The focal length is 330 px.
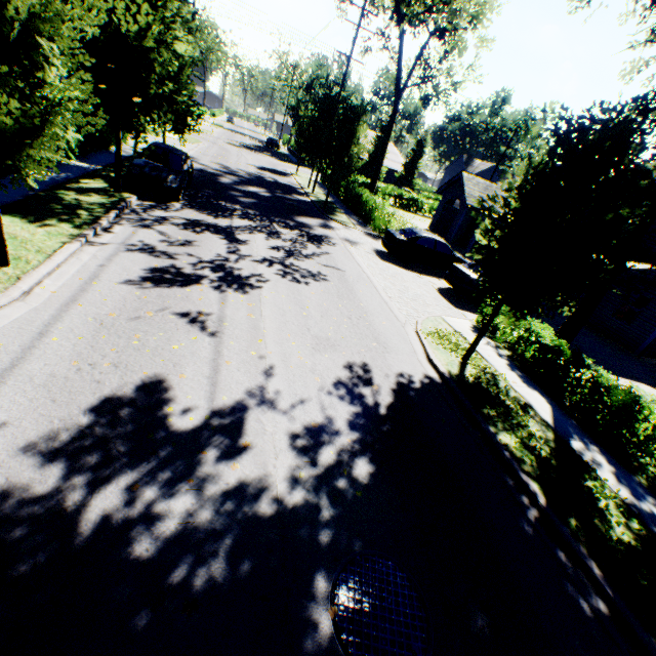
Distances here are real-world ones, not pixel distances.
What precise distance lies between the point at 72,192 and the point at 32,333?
7.88 metres

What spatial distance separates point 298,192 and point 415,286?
1610cm

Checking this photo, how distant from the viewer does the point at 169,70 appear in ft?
32.9

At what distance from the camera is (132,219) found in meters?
10.5

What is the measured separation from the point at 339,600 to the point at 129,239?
9.77 meters

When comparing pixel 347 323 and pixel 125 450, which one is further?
pixel 347 323

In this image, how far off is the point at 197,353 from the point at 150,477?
2.53 metres

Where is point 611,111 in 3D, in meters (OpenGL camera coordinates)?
(5.47, 4.19, -6.34)

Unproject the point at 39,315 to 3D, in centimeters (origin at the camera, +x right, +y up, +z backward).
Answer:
(-495, 22, -563)

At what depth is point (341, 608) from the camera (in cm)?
341

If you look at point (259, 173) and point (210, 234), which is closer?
point (210, 234)

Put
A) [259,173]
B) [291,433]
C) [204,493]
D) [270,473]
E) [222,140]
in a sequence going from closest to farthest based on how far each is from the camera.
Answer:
[204,493], [270,473], [291,433], [259,173], [222,140]

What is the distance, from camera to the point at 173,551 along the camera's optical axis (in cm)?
336

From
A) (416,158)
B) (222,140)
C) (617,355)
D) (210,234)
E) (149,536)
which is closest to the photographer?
(149,536)

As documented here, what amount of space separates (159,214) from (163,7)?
6.04 metres

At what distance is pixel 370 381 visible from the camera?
703 cm

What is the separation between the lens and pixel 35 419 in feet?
13.3

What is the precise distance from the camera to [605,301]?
56.3 ft

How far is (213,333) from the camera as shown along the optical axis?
6.73 meters

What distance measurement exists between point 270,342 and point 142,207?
8.56m

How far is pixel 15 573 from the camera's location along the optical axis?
2.87 metres

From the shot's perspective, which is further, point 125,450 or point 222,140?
point 222,140

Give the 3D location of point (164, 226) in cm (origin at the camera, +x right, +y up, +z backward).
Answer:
(-545, 340, -1093)
